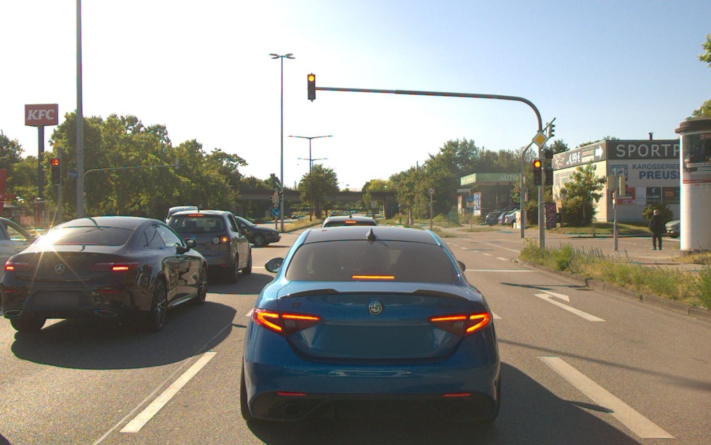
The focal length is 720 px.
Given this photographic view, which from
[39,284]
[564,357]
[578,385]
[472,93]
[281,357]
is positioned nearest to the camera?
[281,357]

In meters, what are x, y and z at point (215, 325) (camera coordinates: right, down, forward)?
(-1.93, 1.35, 10.04)

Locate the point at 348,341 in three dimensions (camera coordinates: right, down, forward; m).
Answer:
(-0.05, 0.72, 4.58)

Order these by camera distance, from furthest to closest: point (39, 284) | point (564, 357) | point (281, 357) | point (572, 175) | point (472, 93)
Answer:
1. point (572, 175)
2. point (472, 93)
3. point (39, 284)
4. point (564, 357)
5. point (281, 357)

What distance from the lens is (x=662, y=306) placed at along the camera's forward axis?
1283 centimetres

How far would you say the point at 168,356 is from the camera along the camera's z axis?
309 inches

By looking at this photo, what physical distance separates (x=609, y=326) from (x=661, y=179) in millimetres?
49112

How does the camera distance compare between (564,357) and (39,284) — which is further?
(39,284)

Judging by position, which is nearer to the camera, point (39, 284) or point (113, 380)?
point (113, 380)

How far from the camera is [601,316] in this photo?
37.6ft

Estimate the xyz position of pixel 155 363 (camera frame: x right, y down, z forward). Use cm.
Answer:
(-205, 138, 750)

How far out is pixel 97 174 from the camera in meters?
71.6

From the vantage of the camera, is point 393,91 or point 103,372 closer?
point 103,372

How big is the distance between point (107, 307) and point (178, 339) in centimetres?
94

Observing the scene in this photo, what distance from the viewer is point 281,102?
61316 mm

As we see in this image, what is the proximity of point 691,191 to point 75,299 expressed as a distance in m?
19.7

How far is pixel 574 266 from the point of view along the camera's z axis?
61.7 ft

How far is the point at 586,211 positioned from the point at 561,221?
215 cm

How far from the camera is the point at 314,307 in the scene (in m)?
4.60

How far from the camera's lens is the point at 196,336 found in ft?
30.1

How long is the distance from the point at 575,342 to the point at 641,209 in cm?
5012

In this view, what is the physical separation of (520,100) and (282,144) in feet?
127

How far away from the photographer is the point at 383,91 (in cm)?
2465
